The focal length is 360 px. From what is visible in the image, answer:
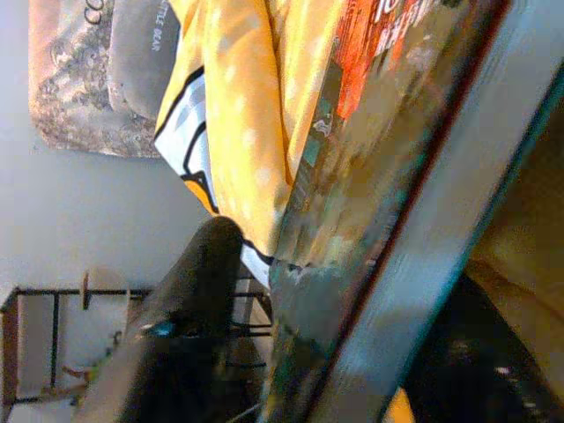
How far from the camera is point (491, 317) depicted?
0.06 m

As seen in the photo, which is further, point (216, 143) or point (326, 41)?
point (216, 143)

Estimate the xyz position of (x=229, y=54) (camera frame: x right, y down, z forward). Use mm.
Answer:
(-36, -109, 248)

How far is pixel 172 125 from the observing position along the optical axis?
1.100 ft

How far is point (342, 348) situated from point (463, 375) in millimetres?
21

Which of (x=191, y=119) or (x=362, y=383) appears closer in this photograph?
(x=362, y=383)

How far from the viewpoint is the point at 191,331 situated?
0.202ft

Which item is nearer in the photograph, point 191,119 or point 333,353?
point 333,353

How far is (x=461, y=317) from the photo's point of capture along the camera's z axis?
0.06 metres

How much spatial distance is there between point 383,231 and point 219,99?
0.717 feet

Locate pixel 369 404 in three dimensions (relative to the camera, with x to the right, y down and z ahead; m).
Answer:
(0.016, 0.035, 0.063)

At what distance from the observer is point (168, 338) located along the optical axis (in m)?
0.06

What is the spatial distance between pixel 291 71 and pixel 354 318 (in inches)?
7.43

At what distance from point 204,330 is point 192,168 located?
285 mm

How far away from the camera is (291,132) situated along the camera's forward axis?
219 millimetres

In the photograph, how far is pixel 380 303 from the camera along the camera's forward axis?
62 mm

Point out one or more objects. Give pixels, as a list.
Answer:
- book (388, 175)

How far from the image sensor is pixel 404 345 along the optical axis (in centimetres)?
6.2
